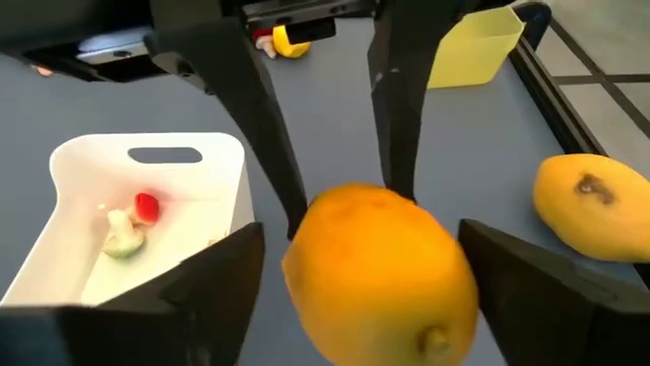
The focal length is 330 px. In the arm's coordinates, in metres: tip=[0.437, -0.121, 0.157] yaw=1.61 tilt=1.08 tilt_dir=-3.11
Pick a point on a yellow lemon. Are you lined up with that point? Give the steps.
Yellow lemon: at (588, 203)
Where the gripper would land if lowered vertically: (356, 238)
Offset right in the picture ≈ 0.175 m
Offset up in the picture ≈ 0.081 m
Picture right, in the arm's axes = (cos(yaw), sin(yaw)) = (cos(1.61), sin(1.61)) = (-0.039, 0.999)
Picture up, in the arm's axes = (-sin(yaw), cos(yaw)) = (-0.999, -0.039)
Move = offset right × picture right + offset up × picture up = 0.175 × (-0.039, 0.999) + 0.081 × (-0.999, -0.039) = (-0.088, 0.172) m
New position = tip + move = (0.437, -0.121) + (-0.088, 0.172) = (0.349, 0.051) m
Distance to move = √((-0.088)² + 0.172²) = 0.193 m
Lined up (within 0.02 m)? 0.193 ≥ 0.02, so no
